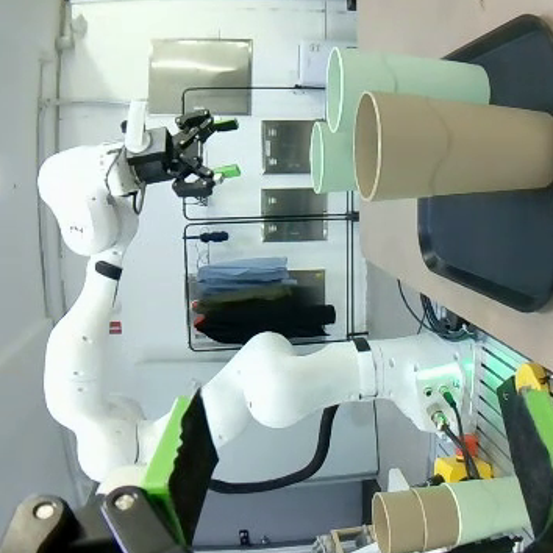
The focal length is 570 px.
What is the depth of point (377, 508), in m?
0.680
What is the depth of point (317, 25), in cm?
460.8
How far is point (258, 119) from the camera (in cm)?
450.7
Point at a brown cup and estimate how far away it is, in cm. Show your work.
Location: (458, 147)
Edge pixels: (455, 102), (455, 194)
Apparent span = 194 - 102 = 92 px
Real span ≈ 7.1 cm
Depth = focal length * real span / apparent span = 570 * 7.1 / 92 = 44.0 cm
